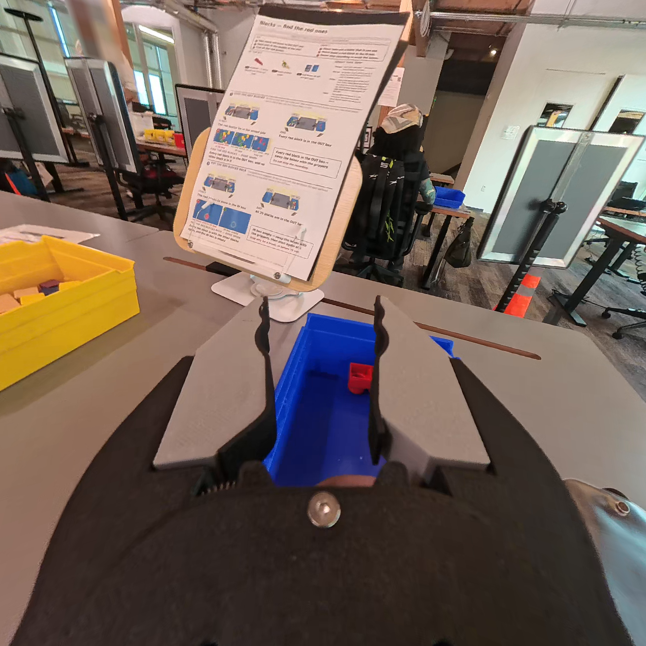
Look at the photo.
1. Which one is closer to the lens, point (300,295) or point (540,48), in this image? Return JSON.
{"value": "point (300,295)"}
2. Which one is closer to the lens, point (353,385) or point (615,245), in this image? Return JSON.
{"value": "point (353,385)"}
3. Which one is closer to the lens, point (164,544) or point (250,393), in this image? Return JSON.
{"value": "point (164,544)"}
4. Looking at this photo, what's the depth of point (582,267) in m? Return JSON.
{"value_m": 3.614}
